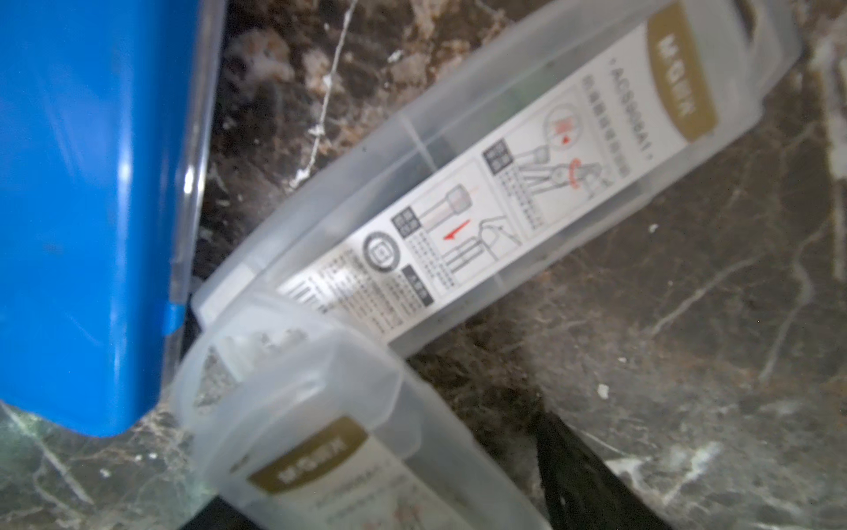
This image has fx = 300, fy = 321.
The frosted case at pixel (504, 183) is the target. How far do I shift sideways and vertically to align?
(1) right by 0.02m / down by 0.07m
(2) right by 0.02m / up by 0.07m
2
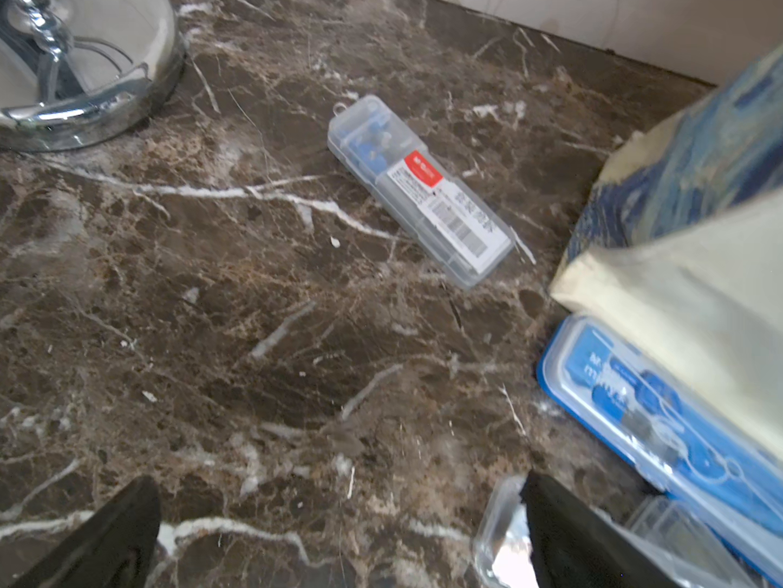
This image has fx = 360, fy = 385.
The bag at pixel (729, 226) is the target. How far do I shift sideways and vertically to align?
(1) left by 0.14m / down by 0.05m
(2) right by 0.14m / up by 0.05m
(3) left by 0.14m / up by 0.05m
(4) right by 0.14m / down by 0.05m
2
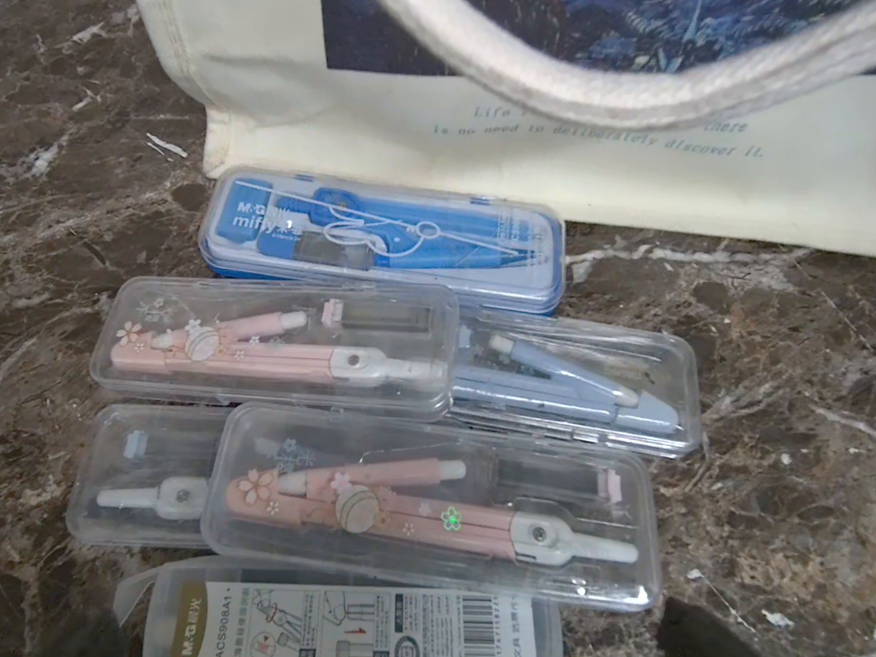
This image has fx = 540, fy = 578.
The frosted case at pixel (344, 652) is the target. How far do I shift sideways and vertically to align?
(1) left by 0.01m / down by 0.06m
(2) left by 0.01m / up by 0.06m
1
